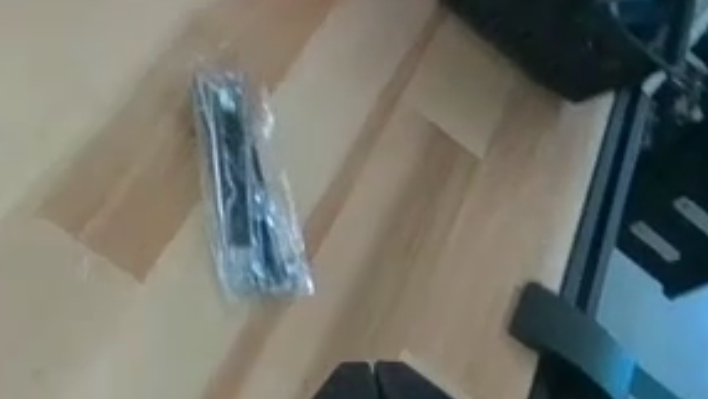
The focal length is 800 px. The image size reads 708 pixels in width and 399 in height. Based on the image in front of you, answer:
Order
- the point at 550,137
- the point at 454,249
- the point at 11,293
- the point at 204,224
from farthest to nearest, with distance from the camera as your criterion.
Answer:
the point at 550,137 > the point at 454,249 > the point at 204,224 > the point at 11,293

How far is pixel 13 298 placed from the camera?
0.22 m

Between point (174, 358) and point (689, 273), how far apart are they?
0.51 metres

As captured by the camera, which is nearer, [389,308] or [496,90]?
[389,308]

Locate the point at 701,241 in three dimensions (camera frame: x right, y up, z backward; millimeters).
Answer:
(260, -33, -615)

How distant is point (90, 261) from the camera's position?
0.23m

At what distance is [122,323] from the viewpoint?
0.761 ft

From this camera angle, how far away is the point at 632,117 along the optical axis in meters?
0.42

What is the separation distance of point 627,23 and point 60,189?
25.9cm

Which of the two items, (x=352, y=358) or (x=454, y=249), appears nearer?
(x=352, y=358)

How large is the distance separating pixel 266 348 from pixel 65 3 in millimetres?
136

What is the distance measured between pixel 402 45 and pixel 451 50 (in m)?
0.03

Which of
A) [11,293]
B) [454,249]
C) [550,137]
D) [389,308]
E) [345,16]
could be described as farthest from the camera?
[550,137]

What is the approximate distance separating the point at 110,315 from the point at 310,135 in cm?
10.8

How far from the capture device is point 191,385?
0.767 feet

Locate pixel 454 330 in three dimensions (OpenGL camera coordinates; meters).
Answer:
(0.036, -0.049, -0.295)

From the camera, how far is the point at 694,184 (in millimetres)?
585

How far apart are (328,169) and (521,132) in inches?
4.33

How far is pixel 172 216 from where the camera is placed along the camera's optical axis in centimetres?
25.7

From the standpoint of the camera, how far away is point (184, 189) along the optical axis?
264mm

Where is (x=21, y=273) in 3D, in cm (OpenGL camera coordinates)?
(-9.5, -2.1, -22.3)

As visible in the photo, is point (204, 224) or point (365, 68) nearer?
point (204, 224)

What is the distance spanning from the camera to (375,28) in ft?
1.14
